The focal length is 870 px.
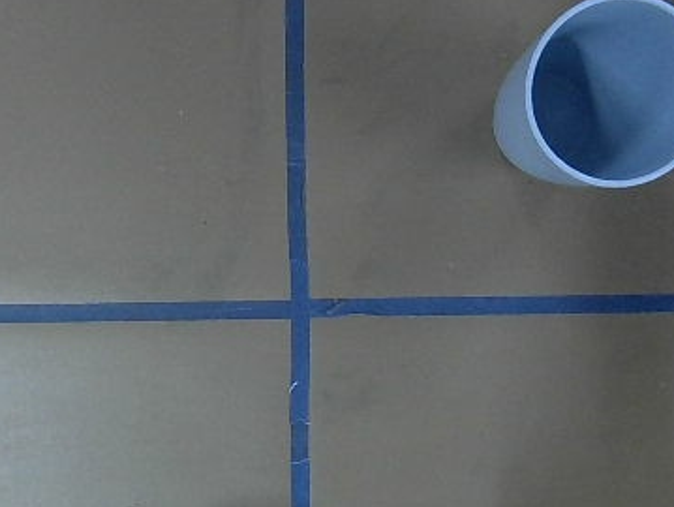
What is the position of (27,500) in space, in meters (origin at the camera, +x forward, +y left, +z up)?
(0.457, 0.168, -0.134)

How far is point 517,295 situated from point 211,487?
0.195 m

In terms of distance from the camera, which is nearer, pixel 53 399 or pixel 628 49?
pixel 628 49

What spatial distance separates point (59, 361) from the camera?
1.497 ft

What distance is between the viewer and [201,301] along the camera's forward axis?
1.512ft

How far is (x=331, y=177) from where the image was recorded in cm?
46.4

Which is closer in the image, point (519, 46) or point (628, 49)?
point (628, 49)

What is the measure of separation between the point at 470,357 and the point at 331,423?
0.083m

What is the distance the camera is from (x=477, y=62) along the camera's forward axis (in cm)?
46.8

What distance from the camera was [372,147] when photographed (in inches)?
18.30

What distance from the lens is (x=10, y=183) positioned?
17.78 inches

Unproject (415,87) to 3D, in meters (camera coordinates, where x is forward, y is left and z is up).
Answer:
(0.466, -0.041, 0.086)

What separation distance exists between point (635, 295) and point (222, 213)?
0.225 meters

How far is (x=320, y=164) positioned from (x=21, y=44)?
16.5 centimetres

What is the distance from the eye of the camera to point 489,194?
47.0 centimetres

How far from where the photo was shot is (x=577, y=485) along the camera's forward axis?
1.568ft

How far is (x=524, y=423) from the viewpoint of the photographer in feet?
1.559

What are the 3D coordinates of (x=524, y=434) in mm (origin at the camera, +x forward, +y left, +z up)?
(475, -102, -99)

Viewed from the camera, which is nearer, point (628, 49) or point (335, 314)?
point (628, 49)

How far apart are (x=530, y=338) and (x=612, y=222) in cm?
7.5
